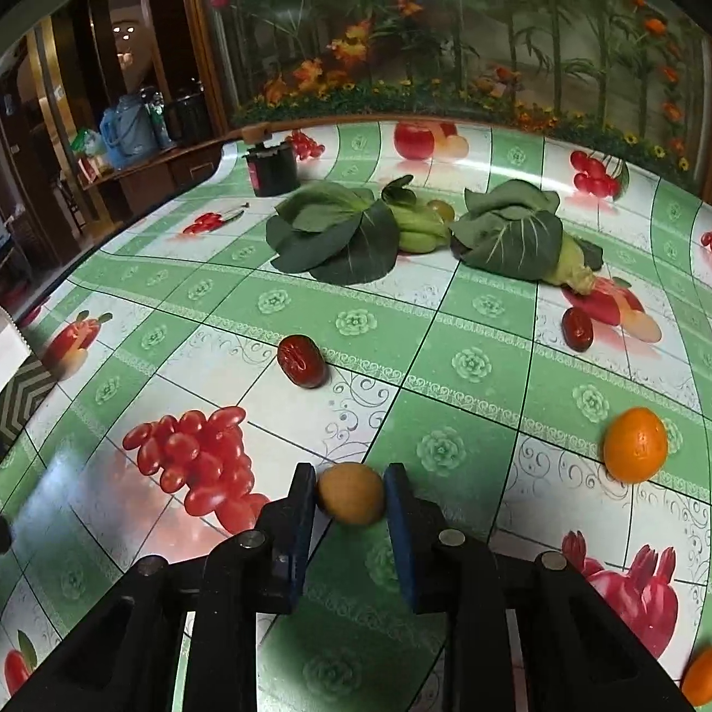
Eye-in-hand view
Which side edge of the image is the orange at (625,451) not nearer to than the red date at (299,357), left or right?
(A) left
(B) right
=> (A)
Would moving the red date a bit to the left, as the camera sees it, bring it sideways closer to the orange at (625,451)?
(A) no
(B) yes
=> (A)
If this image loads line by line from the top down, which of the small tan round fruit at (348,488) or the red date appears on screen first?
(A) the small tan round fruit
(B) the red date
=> (B)
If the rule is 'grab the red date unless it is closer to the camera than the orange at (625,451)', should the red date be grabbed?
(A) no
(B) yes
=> (B)
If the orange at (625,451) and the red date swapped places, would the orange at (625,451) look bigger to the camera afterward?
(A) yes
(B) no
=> (B)
